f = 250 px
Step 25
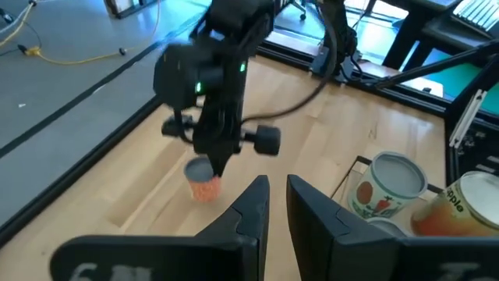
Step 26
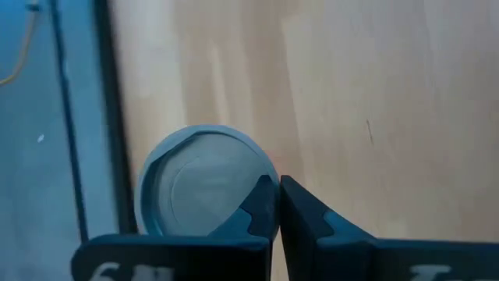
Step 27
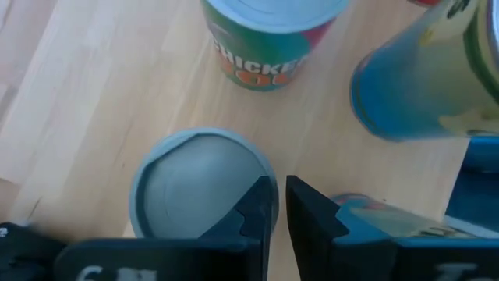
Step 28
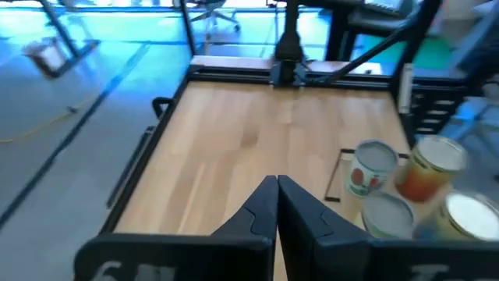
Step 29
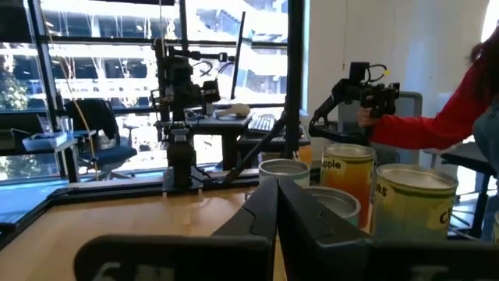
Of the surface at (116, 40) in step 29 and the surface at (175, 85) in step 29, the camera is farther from the surface at (116, 40) in step 29.
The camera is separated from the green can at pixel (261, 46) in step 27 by 0.10 meters.
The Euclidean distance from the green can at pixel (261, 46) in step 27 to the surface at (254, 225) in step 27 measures 0.07 meters.
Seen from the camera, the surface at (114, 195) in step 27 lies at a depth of 0.31 meters.
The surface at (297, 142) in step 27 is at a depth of 0.17 meters.
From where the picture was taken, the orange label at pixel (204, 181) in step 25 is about 0.44 meters away.
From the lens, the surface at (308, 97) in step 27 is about 0.17 meters away.
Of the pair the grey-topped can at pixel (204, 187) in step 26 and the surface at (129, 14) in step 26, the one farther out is the surface at (129, 14) in step 26.
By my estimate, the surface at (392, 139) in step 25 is 0.66 meters from the camera.
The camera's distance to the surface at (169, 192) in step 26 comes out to 0.13 meters.
